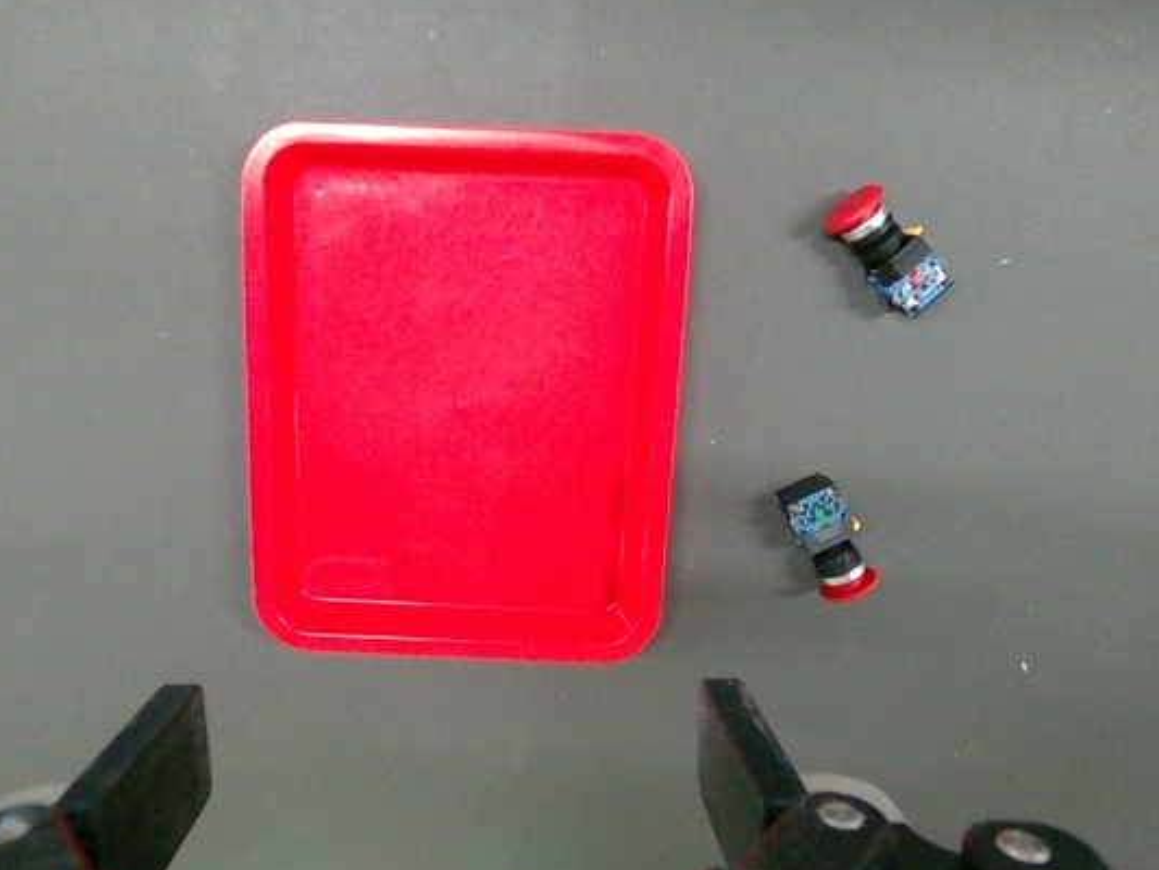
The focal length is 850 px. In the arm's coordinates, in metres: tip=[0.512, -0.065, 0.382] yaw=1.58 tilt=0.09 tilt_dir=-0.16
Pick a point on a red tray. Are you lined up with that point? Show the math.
Red tray: pixel (466, 294)
Going straight down, the gripper lands at: (502, 409)
Error right in the picture ≈ -0.021 m
Error up in the picture ≈ 0.073 m
Picture right, in the arm's axes = (cos(yaw), sin(yaw)) = (cos(1.58), sin(1.58)) = (-0.009, 1.000)
Picture up, in the arm's axes = (-sin(yaw), cos(yaw)) = (-1.000, -0.009)
Move = error right * picture right + error up * picture up = -0.021 * (-0.009, 1.000) + 0.073 * (-1.000, -0.009) = (-0.073, -0.022) m
Goal = tip + move = (0.512, -0.065) + (-0.073, -0.022) = (0.439, -0.087) m
Length of the move = sqrt((-0.073)^2 + (-0.022)^2) = 0.076 m
Lined up (within 0.02 m)? 0.076 >= 0.02, so no
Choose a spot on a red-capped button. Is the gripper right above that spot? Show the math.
Red-capped button: pixel (862, 203)
Going straight down, the gripper lands at: (502, 409)
Error right in the picture ≈ 0.212 m
Error up in the picture ≈ 0.123 m
Picture right, in the arm's axes = (cos(yaw), sin(yaw)) = (cos(1.58), sin(1.58)) = (-0.009, 1.000)
Picture up, in the arm's axes = (-sin(yaw), cos(yaw)) = (-1.000, -0.009)
Move = error right * picture right + error up * picture up = 0.212 * (-0.009, 1.000) + 0.123 * (-1.000, -0.009) = (-0.125, 0.211) m
Goal = tip + move = (0.512, -0.065) + (-0.125, 0.211) = (0.387, 0.146) m
Length of the move = sqrt((-0.125)^2 + 0.211^2) = 0.245 m
Lined up (within 0.02 m)? 0.245 >= 0.02, so no
